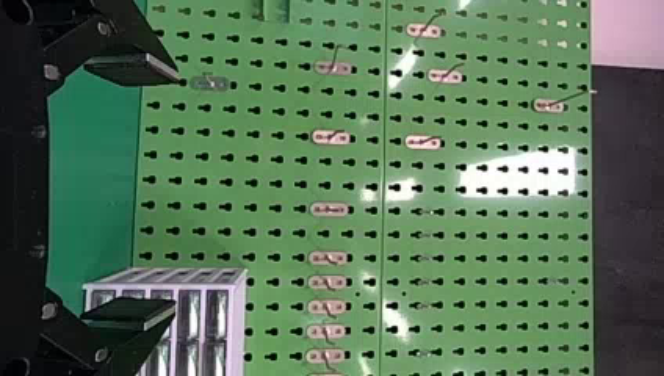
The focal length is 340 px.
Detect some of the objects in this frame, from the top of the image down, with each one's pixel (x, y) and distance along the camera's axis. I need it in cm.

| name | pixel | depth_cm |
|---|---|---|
| metal pegboard hook | [204, 82] | 66.3 |
| green pegboard | [389, 185] | 70.8 |

